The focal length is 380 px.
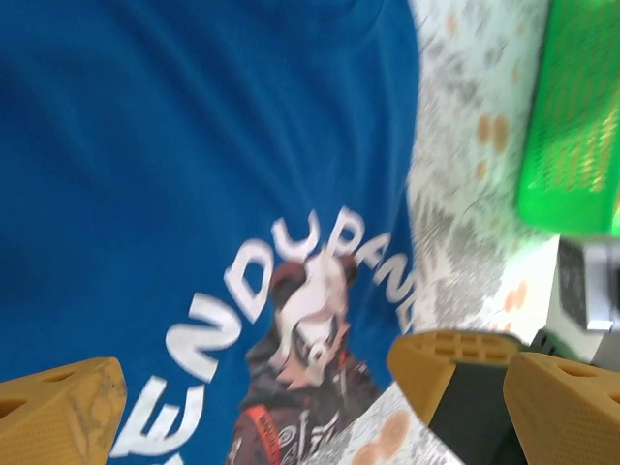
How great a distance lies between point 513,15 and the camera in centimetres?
37.7

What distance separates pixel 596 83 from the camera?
372mm

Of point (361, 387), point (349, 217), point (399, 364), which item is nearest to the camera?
point (399, 364)

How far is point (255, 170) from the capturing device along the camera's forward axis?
0.165 m

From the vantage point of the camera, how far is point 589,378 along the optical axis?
75mm

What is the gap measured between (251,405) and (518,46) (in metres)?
0.428

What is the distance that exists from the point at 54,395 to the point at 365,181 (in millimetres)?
182

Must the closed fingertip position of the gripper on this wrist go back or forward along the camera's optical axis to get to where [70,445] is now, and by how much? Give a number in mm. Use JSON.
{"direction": "back", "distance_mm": 19}

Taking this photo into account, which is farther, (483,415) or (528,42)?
(528,42)

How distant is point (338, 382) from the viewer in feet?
0.752

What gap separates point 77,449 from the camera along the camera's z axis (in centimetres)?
7.7

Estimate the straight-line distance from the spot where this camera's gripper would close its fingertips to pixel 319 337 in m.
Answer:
0.122

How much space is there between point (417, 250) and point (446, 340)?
0.340 feet

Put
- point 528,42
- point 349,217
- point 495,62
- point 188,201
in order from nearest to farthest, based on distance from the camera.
point 188,201 → point 349,217 → point 495,62 → point 528,42

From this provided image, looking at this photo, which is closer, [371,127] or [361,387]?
[371,127]

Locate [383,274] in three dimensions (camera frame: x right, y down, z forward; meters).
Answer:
(0.051, 0.028, 0.251)

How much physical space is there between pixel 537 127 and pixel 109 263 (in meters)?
0.449

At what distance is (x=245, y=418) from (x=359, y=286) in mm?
105

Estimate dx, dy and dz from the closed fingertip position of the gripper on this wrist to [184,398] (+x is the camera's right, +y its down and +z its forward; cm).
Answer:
(-4.9, 3.0, 5.5)

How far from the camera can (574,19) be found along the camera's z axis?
0.403m

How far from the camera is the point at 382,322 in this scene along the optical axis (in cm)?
25.5

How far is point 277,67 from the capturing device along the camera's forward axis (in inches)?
6.56

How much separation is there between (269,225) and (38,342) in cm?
9.5

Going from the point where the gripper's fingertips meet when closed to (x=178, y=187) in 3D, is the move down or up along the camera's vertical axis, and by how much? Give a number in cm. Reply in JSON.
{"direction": "up", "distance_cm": 5.2}

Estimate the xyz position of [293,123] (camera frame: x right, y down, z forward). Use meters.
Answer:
(-0.006, -0.050, 0.174)

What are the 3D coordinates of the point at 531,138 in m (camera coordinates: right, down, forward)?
(0.252, -0.106, 0.422)

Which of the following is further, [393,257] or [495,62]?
[495,62]
